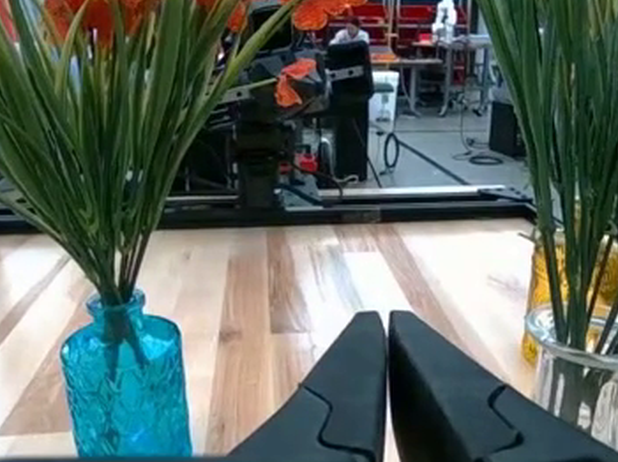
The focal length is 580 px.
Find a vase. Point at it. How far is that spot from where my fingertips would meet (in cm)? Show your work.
Where the fingertips would meet: pixel (389, 341), depth ≈ 10.9 cm
Vase: pixel (120, 355), depth ≈ 29.2 cm
Ahead = object depth - fingertip depth = 29.2 - 10.9 = 18.3 cm
Right of the fingertips ≈ -11.9 cm
Down from the fingertips ≈ 3.8 cm
Distance = sqrt(ahead^2 + right^2 + down^2) = sqrt(18.3^2 + (-11.9)^2 + 3.8^2) = 22.2 cm
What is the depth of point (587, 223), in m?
0.222
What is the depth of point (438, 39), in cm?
391.3
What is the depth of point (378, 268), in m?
0.598
